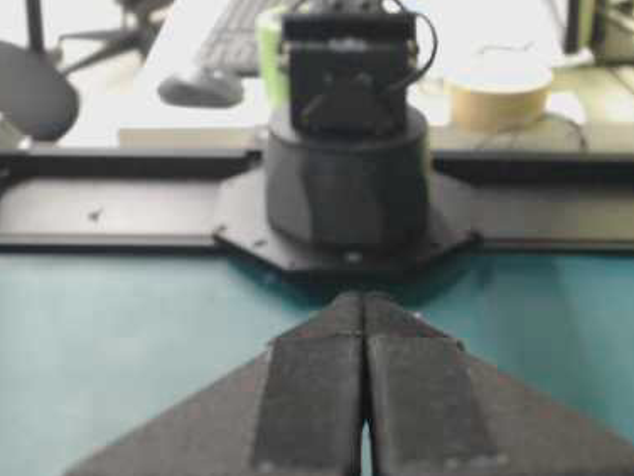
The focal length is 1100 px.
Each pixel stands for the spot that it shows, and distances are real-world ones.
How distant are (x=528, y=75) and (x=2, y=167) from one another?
466 millimetres

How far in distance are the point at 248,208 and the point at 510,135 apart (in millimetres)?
320

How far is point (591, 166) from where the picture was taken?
841mm

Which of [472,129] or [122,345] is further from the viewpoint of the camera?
[472,129]

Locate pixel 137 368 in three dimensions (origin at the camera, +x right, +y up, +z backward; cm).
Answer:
(-10.2, -7.5, -62.7)

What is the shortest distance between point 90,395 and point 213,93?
49.4cm

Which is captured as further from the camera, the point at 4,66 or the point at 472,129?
the point at 4,66

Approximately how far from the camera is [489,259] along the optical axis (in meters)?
0.730

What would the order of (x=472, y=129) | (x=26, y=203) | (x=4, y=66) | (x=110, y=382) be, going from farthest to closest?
(x=4, y=66) > (x=472, y=129) > (x=26, y=203) > (x=110, y=382)

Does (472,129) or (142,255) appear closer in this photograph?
(142,255)

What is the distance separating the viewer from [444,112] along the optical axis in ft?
3.373

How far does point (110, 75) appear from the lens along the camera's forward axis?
2891mm

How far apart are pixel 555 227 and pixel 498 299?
11.8 centimetres

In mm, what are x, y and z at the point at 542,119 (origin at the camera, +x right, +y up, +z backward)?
(205, 108, -998)

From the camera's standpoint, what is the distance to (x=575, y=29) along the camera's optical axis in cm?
113.9

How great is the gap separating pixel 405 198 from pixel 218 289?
0.135 meters

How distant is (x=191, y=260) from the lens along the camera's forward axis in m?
0.741

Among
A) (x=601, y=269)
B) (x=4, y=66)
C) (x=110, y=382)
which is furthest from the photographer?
(x=4, y=66)

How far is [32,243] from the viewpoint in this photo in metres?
0.751

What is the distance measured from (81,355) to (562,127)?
1.732 feet

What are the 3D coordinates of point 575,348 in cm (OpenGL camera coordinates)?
(15.1, -6.4, -63.3)

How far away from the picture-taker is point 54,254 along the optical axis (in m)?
0.752

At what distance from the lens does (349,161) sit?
649 mm
